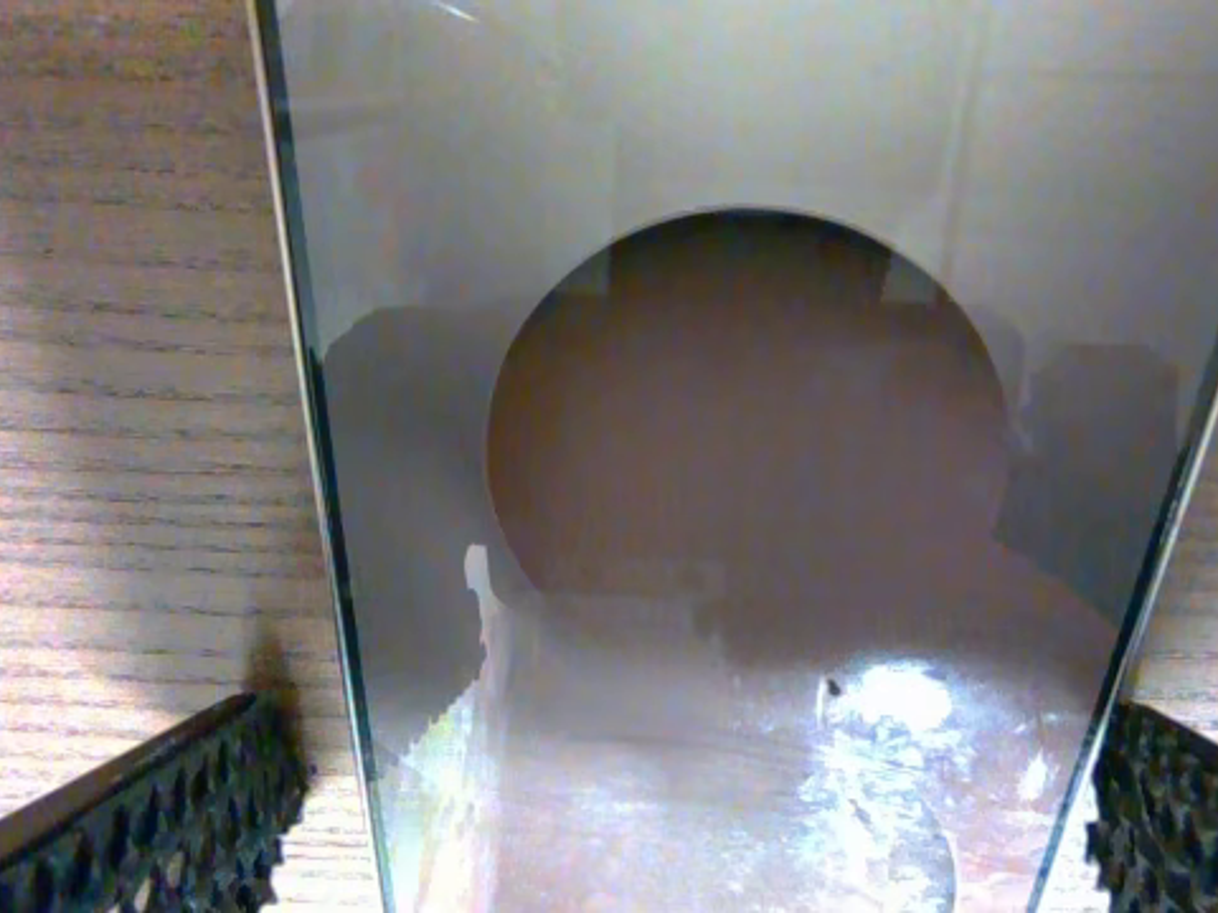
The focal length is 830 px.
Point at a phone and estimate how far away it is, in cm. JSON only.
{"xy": [772, 277], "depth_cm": 7.0}
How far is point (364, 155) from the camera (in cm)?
6.6
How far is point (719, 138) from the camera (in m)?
0.07
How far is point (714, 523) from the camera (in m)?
0.08
